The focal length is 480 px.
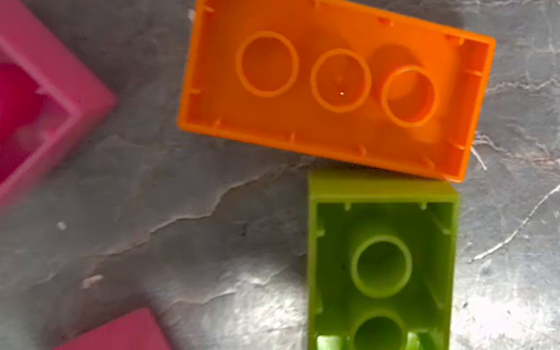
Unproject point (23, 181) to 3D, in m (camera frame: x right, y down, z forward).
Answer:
(-0.049, 0.000, 0.105)

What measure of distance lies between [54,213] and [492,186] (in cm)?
10.8

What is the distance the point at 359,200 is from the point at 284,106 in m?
0.03

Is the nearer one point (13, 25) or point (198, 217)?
point (13, 25)

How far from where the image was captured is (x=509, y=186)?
4.66 inches

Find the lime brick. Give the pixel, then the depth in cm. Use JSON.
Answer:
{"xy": [376, 330], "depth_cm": 10.9}

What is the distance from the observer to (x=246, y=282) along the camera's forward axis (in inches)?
5.04

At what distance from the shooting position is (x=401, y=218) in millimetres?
103

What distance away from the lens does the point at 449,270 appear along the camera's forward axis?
0.329ft

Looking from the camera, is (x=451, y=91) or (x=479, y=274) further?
(x=479, y=274)

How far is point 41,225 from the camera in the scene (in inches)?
4.97

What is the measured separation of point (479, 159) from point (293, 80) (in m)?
0.05

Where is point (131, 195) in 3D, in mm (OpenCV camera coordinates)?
(-34, 4, 123)

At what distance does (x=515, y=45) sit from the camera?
0.359 feet

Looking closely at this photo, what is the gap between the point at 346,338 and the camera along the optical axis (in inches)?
4.30

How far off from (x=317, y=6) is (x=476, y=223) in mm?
67

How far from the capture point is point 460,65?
0.331 feet
